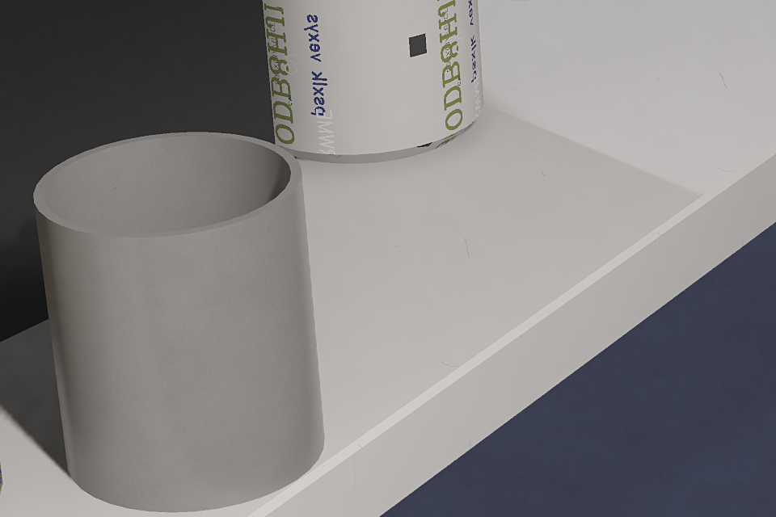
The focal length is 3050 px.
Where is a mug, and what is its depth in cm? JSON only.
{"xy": [182, 320], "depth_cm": 84.1}
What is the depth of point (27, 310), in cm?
98.3
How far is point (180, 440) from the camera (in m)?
0.86
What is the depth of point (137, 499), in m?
0.87
